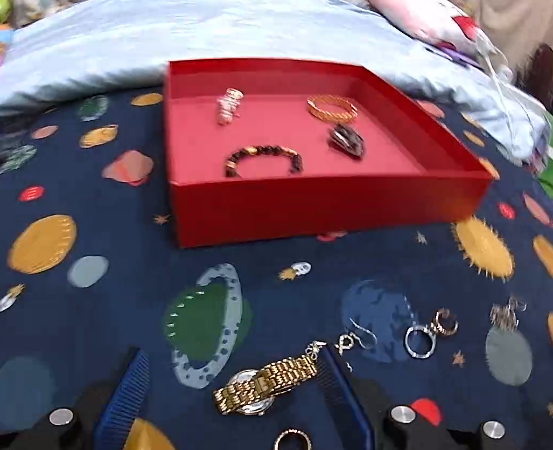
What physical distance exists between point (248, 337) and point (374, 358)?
0.069m

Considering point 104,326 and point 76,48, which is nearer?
point 104,326

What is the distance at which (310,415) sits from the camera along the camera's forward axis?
0.445ft

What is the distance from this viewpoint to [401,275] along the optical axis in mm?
205

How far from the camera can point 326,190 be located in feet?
0.621

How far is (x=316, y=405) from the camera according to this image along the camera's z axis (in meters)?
0.140

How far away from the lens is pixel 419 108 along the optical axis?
30.0cm

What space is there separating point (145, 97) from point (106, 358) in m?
0.317

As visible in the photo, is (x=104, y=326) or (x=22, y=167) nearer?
(x=104, y=326)

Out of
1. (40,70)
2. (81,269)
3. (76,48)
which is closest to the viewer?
(81,269)

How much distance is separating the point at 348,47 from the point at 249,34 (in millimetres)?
175

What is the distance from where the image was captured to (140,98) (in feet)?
1.160

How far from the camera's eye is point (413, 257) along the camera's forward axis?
218mm

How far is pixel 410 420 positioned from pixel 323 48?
0.529 meters

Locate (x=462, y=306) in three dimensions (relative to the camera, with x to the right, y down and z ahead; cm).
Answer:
(12.7, 5.0, 19.3)

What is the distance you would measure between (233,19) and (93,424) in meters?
0.715

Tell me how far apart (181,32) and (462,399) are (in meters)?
0.589

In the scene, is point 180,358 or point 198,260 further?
point 198,260

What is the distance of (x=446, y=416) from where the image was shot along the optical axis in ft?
0.459

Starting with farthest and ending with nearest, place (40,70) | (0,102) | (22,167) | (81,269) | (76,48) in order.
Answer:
1. (76,48)
2. (40,70)
3. (0,102)
4. (22,167)
5. (81,269)

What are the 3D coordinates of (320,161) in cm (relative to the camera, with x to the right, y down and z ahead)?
(3.9, -5.6, 28.5)

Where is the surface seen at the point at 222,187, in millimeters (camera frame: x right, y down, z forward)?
(-27, -19, 167)

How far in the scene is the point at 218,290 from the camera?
17.9cm
